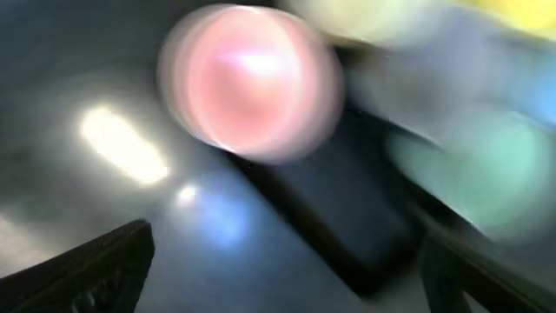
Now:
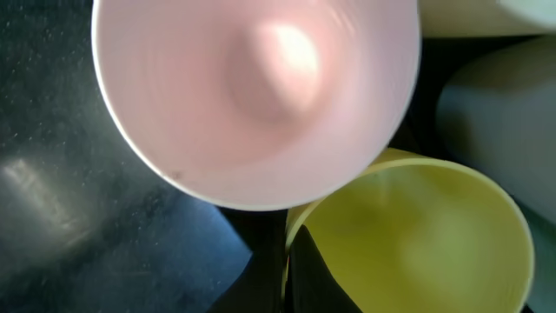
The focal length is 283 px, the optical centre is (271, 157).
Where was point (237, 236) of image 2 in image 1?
[225, 195]
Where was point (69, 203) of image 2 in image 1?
[104, 199]
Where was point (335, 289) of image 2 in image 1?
on the gripper
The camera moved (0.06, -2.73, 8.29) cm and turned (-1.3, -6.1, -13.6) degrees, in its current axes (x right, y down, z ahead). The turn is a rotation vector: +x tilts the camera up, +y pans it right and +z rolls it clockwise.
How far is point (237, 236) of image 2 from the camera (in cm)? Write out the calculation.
In image 1: (225, 195)
Lens distortion: small
With the camera's turn undone = (225, 195) rotated by (1.3, 6.1, 13.6) degrees = (249, 180)
Disparity in y = 180 − 236 = -56 px
Pixels from centre = 180 − 157 = 23 px
Depth = (focal length × move down − pixels from centre × move ahead) ÷ disparity = (283 × (-2.73) − 23 × 8.29) ÷ (-56) = (-772.59 − 190.67) ÷ (-56) = -963.26 ÷ (-56) = 17.2 cm
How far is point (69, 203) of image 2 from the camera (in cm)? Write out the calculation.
In image 1: (104, 199)
Lens distortion: small
With the camera's turn undone = (104, 199) rotated by (1.3, 6.1, 13.6) degrees = (138, 156)
Disparity in x = 138 − 69 = 69 px
Pixels from centre = 138 − 271 = -133 px
Depth = (focal length × move right − pixels from centre × move ahead) ÷ disparity = (283 × 0.06 − (-133) × 8.29) ÷ 69 = (16.98 − (-1102.57)) ÷ 69 = 1119.55 ÷ 69 = 16.2 cm
